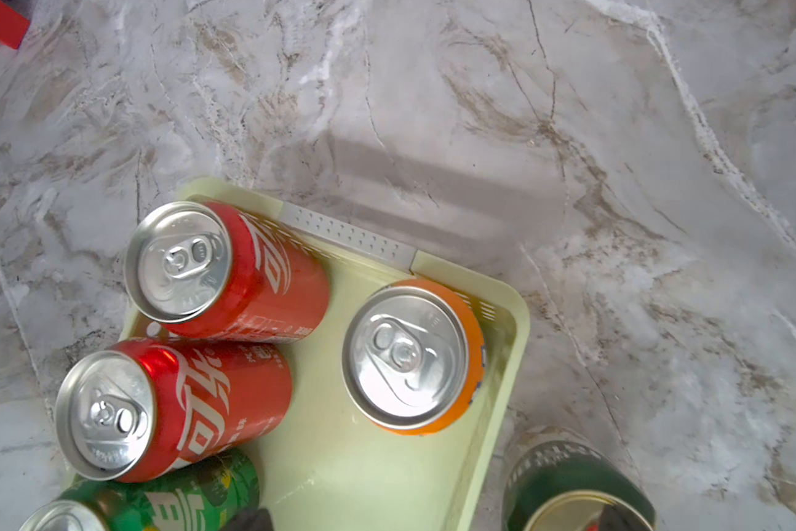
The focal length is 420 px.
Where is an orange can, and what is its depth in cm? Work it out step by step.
Location: (413, 356)
Edges: (351, 323), (477, 391)
Apparent size = √((477 − 351)² + (391 − 323)²) = 143 px
Real size ≈ 6.0 cm
Distance = focal length × real size ÷ apparent size = 420 × 6.0 ÷ 143 = 17.6 cm
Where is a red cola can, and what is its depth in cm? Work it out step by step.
Location: (154, 405)
Edges: (148, 339), (195, 462)
Apparent size = √((195 − 148)² + (462 − 339)²) = 132 px
Real size ≈ 6.2 cm
Distance = focal length × real size ÷ apparent size = 420 × 6.2 ÷ 132 = 19.7 cm
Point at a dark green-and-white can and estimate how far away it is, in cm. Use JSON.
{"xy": [564, 482], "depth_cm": 16.6}
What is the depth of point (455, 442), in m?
0.273
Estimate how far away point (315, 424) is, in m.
0.291
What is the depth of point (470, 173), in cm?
29.8
